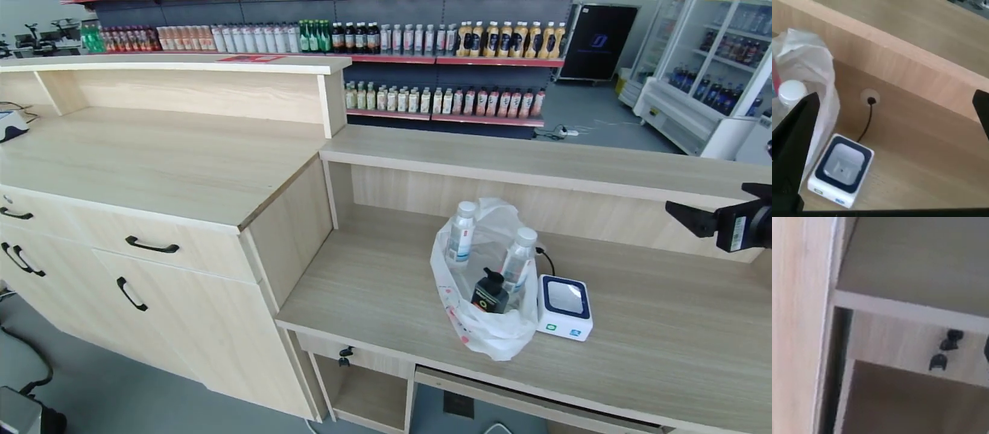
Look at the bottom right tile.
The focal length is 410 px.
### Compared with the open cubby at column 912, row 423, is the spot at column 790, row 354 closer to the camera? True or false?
true

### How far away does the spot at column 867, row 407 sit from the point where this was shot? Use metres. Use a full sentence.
From the viewpoint of this photo, the spot at column 867, row 407 is 1.089m away.

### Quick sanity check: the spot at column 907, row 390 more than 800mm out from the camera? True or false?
true

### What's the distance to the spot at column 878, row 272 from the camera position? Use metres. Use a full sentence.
The depth of the spot at column 878, row 272 is 0.596m.

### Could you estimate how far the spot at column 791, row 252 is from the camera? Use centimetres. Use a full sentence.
In camera coordinates, the spot at column 791, row 252 has a depth of 52.2cm.

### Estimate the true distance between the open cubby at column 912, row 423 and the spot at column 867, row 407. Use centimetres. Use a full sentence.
The distance from the open cubby at column 912, row 423 to the spot at column 867, row 407 is 12.0cm.

